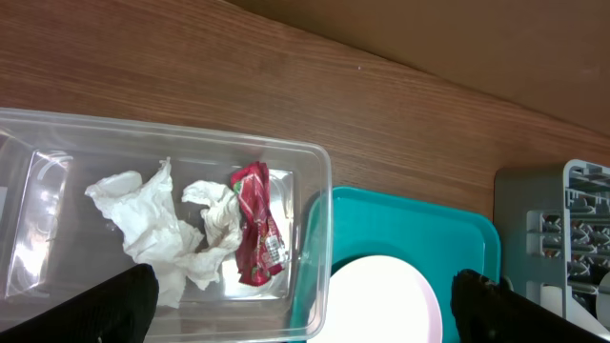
Question: Forward distance along the approach axis, fingertips to the red wrapper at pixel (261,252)?
Answer: 199 mm.

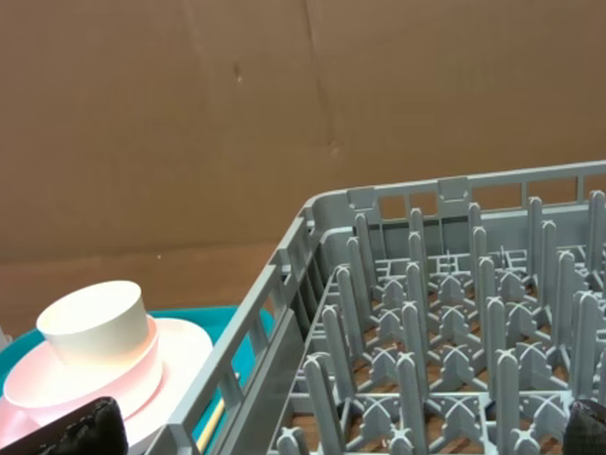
Question: Forward distance along the approach axis, fingertips to the white cup?
Answer: 213 mm.

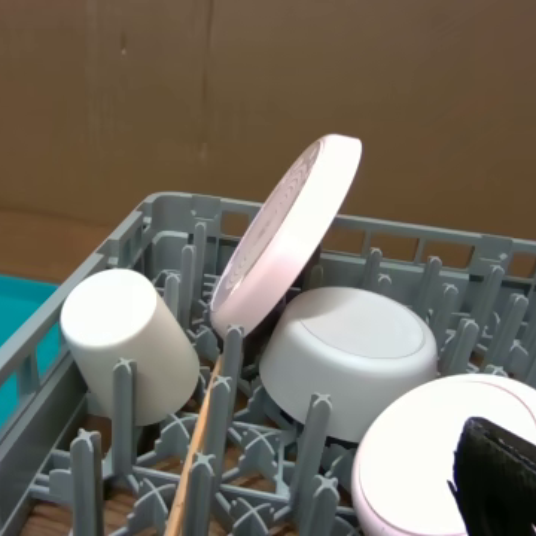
Question: Forward distance along the approach axis, fingertips to the white cup at pixel (116,320)?
Answer: 157 mm.

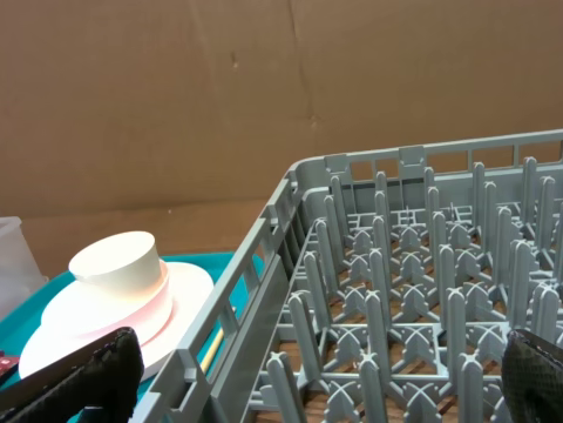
Question: Forward distance along the approach axis, fingertips to the grey grid-patterned rack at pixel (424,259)?
Answer: 285 mm.

